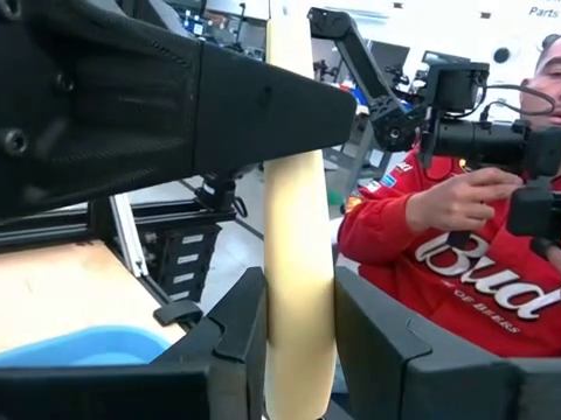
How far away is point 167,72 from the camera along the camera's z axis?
74 mm

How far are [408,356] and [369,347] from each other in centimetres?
1.6

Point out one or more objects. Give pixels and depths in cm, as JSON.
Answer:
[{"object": "person", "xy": [466, 280], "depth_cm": 66.5}]

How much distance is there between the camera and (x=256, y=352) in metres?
0.08

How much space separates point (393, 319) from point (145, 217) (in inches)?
23.87

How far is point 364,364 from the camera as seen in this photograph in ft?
0.26

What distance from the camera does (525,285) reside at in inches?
25.19

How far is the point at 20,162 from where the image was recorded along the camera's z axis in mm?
68

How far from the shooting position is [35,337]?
1.180 feet

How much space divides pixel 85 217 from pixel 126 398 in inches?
23.66

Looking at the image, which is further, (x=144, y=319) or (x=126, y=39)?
(x=144, y=319)

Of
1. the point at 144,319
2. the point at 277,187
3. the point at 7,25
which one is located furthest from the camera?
the point at 144,319

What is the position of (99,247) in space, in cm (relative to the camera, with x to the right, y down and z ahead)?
(-26.6, 5.6, 54.0)

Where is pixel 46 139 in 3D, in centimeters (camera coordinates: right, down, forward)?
(-4.6, -1.4, 7.1)

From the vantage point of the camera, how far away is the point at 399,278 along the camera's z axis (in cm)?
73.8

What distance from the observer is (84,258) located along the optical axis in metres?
0.51

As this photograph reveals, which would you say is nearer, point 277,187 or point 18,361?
point 277,187

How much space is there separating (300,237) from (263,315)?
0.02 m
